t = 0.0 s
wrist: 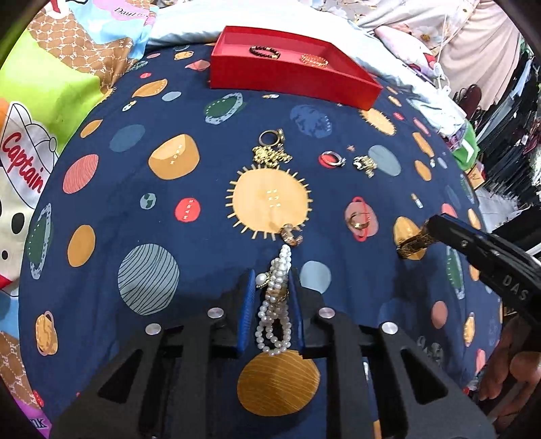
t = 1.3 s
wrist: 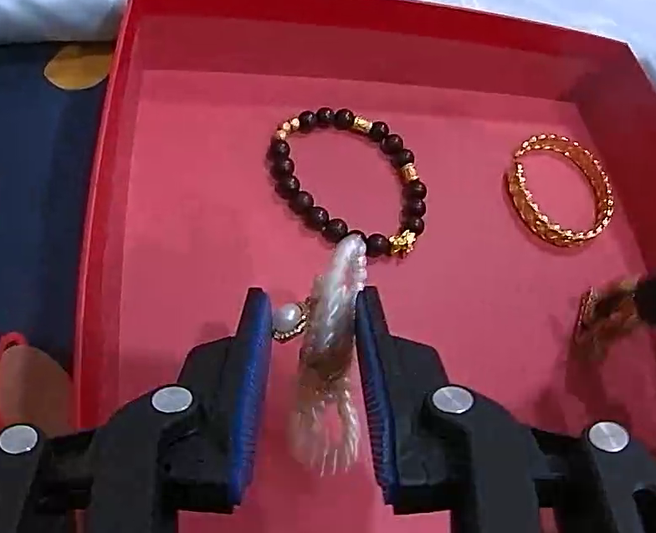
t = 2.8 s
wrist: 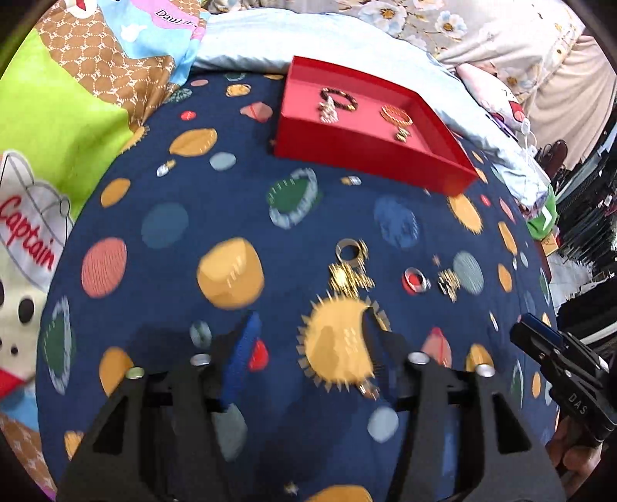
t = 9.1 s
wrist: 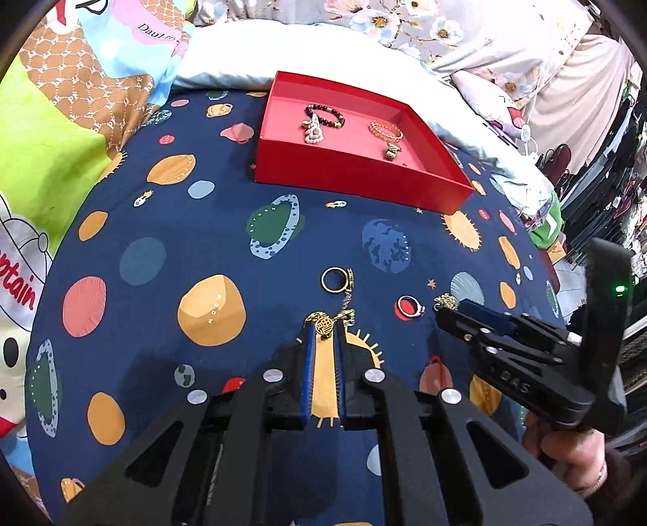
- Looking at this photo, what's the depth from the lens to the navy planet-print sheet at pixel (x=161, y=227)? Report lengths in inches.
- 6.6 inches.
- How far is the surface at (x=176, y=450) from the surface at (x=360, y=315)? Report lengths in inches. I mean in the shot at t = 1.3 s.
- 2.0 inches.
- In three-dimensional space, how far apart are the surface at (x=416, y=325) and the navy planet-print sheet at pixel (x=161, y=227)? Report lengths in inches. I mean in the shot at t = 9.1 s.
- 8.7 inches.
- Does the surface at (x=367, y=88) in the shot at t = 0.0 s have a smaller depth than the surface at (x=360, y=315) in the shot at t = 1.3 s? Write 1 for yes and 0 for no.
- 0
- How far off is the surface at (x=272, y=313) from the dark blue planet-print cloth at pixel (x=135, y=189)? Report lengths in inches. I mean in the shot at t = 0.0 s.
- 5.5 inches.
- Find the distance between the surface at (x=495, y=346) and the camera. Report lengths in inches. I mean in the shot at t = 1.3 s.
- 7.3 inches.
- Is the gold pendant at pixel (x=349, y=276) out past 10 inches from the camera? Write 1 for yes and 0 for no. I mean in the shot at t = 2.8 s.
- 0
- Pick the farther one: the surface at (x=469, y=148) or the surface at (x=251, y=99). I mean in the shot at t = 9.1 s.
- The surface at (x=469, y=148).
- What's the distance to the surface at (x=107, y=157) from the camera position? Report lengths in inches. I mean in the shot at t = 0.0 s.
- 5.9 inches.
